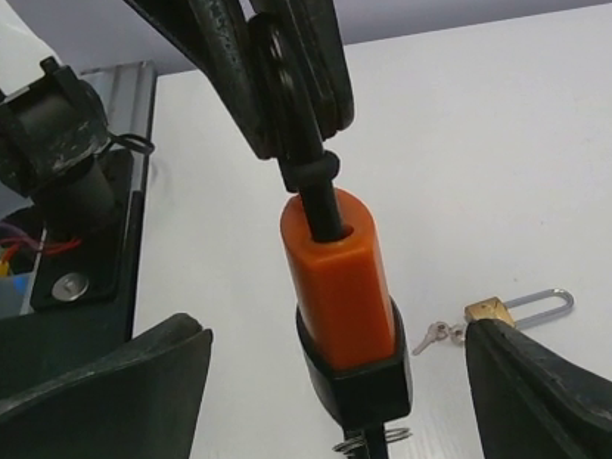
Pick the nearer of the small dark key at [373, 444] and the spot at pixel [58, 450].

spot at pixel [58, 450]

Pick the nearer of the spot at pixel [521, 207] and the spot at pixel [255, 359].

spot at pixel [255, 359]

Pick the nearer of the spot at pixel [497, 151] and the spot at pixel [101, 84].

spot at pixel [497, 151]

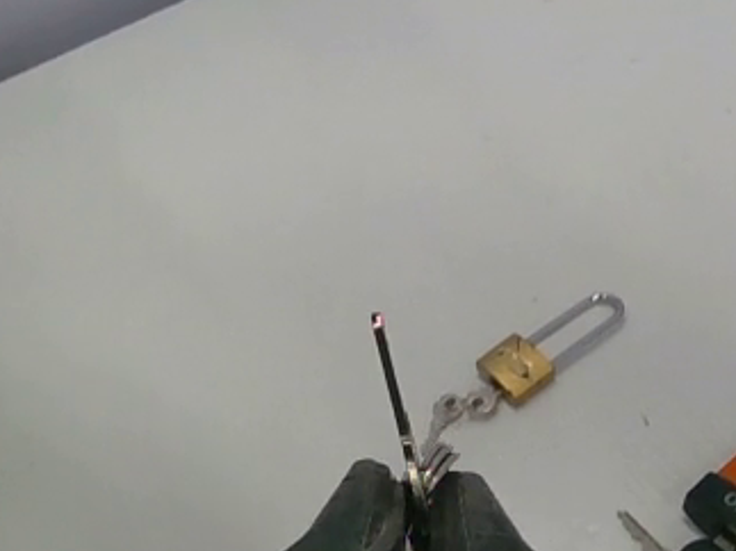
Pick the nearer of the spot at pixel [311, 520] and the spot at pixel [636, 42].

spot at pixel [311, 520]

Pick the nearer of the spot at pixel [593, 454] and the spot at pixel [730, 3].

spot at pixel [593, 454]

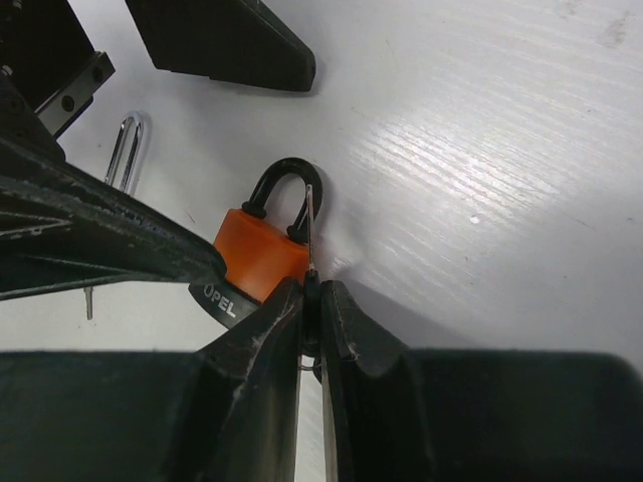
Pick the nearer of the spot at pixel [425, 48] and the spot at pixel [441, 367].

spot at pixel [441, 367]

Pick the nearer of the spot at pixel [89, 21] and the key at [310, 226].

key at [310, 226]

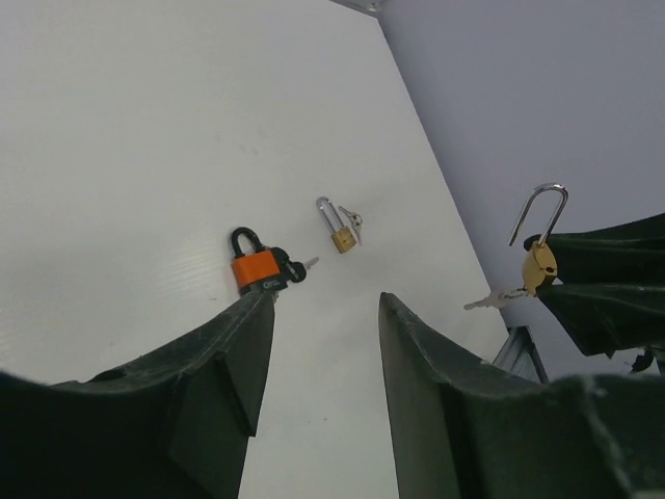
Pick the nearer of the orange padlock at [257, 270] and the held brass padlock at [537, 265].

held brass padlock

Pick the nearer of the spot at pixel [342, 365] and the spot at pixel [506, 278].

spot at pixel [342, 365]

